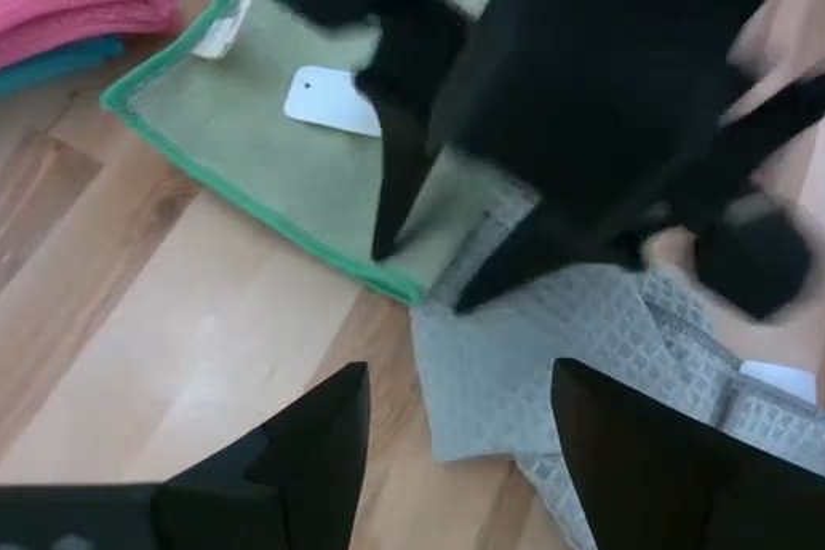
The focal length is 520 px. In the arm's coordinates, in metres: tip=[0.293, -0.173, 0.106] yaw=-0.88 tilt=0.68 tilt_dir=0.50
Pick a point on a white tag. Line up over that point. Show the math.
White tag: pixel (326, 103)
Going straight down, the gripper lands at: (392, 422)
Gap right in the image: about -0.035 m
Gap up in the image: about 0.149 m
Image right, in the arm's axes = (cos(yaw), sin(yaw)) = (cos(-0.88), sin(-0.88)) = (0.637, -0.771)
Image up, in the arm's axes = (-sin(yaw), cos(yaw)) = (0.771, 0.637)
Move = gap right * image right + gap up * image up = -0.035 * (0.637, -0.771) + 0.149 * (0.771, 0.637) = (0.093, 0.122) m
Target = tip + move = (0.293, -0.173) + (0.093, 0.122) = (0.386, -0.051) m
Distance to move = sqrt(0.093^2 + 0.122^2) = 0.153 m
Lined up already (within 0.02 m)? 0.153 >= 0.02, so no
